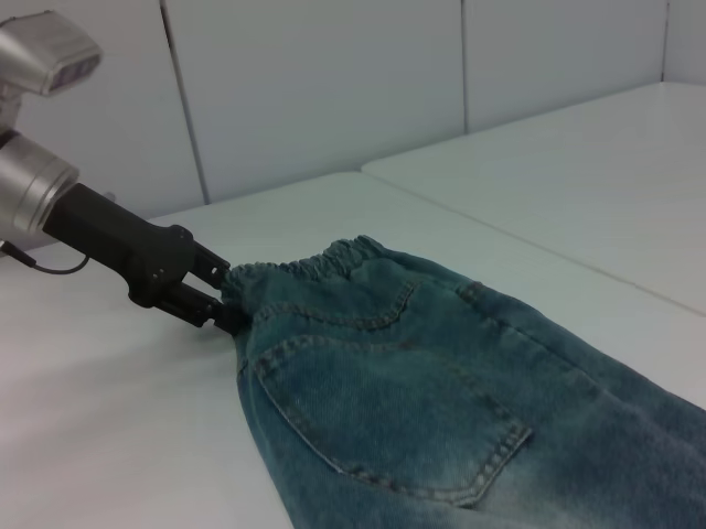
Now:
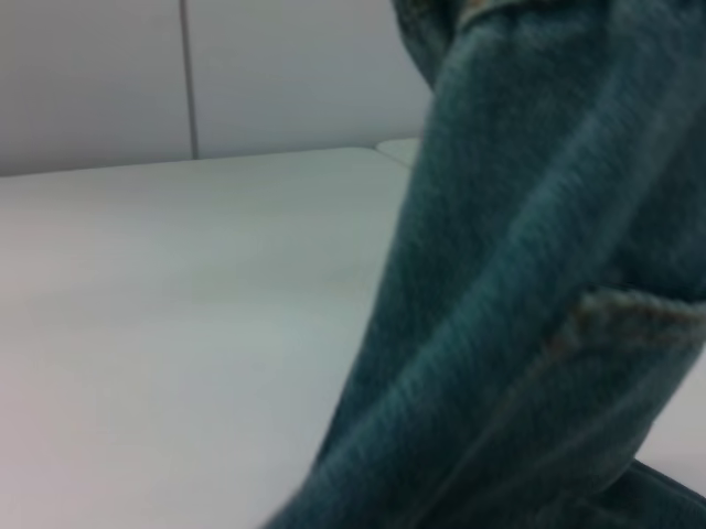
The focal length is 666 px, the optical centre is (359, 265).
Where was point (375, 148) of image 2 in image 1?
[359, 169]
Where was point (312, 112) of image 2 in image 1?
[301, 148]
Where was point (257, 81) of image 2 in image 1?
[249, 130]
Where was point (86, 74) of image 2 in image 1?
[107, 149]
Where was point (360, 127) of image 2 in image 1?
[344, 153]
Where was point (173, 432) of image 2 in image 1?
[214, 419]
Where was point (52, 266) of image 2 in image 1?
[106, 311]
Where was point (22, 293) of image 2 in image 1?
[88, 336]
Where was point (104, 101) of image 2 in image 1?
[125, 169]
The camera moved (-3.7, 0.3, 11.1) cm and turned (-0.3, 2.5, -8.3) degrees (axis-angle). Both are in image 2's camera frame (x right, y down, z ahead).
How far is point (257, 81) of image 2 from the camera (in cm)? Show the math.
In image 1: (249, 130)
Lens distortion: small
Corrected for the turn = (249, 130) rotated by (0.3, -2.5, 8.3) degrees = (240, 109)
Shift in y = 109 - 81 = 28 px
Pixels from centre = 109 - 265 = -156 px
Depth = (focal length * move down - pixels from centre * move ahead) / shift = (666 * 0.3 - (-156) * 11.1) / 28 = (199.8 - (-1731.6)) / 28 = 1931.4 / 28 = 69.0 cm
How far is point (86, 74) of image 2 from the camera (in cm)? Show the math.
In image 1: (107, 149)
Lens distortion: small
Corrected for the turn = (107, 149) rotated by (0.3, -2.5, 8.3) degrees = (93, 105)
Shift in y = 105 - 74 = 31 px
Pixels from centre = 105 - 265 = -160 px
Depth = (focal length * move down - pixels from centre * move ahead) / shift = (666 * 0.3 - (-160) * 11.1) / 31 = (199.8 - (-1776)) / 31 = 1975.8 / 31 = 63.7 cm
